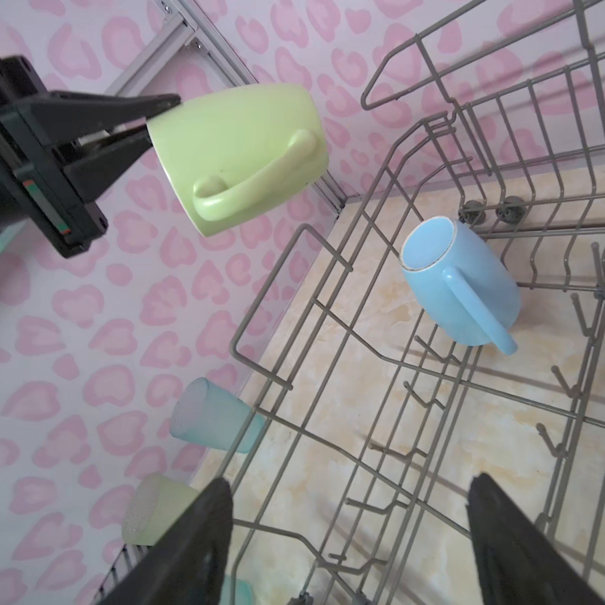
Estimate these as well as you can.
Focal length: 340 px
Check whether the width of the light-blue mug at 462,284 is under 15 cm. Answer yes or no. yes
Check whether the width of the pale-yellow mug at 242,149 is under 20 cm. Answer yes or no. yes
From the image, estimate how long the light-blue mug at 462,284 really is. approximately 12.8 cm
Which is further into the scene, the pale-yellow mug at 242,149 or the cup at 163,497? the cup
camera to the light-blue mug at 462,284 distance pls approximately 27.1 cm
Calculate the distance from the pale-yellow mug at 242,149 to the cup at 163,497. approximately 43.0 cm
